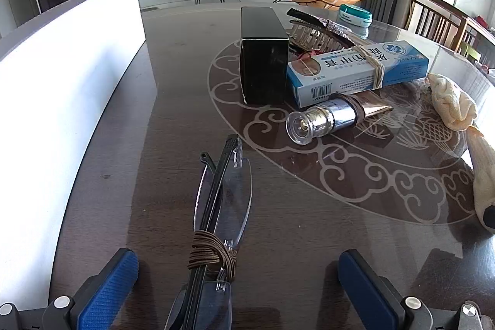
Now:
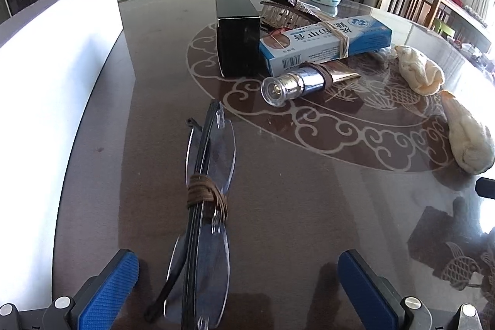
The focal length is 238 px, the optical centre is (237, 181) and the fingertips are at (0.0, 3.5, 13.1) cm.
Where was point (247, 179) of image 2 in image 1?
[262, 225]
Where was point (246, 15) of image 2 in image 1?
[273, 36]
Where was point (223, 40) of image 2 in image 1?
[246, 63]
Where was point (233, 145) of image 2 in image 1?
[250, 188]
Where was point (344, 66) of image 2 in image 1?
[376, 97]
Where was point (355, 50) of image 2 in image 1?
[390, 80]
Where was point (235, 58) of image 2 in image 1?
[259, 83]
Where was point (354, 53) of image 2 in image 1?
[388, 83]
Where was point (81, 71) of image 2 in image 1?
[94, 85]
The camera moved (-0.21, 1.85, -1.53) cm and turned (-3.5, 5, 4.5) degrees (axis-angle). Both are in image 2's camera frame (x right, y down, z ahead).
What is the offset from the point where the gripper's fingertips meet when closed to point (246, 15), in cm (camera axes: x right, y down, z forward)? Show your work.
In image 1: (273, 36)
Lens distortion: too large to triangulate
Depth by eye ≈ 15.3 cm
Right of the camera ≈ 0.8 cm
Down from the camera ≈ -12.9 cm
From the fingertips = (right, down, depth) − fingertips = (0.8, -12.9, 15.3) − (0.0, 3.5, 13.1) = (0.8, -16.4, 2.2) cm
Is that point where the fingertips would close? no
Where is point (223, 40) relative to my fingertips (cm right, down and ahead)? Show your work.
In image 1: (246, 63)
Lens distortion: too large to triangulate
Depth by eye ≈ 16.7 cm
Right of the camera ≈ -1.1 cm
Down from the camera ≈ -11.3 cm
From the fingertips = (right, down, depth) − fingertips = (-1.1, -11.3, 16.7) − (0.0, 3.5, 13.1) = (-1.1, -14.8, 3.6) cm
Is that point where the fingertips would close? no
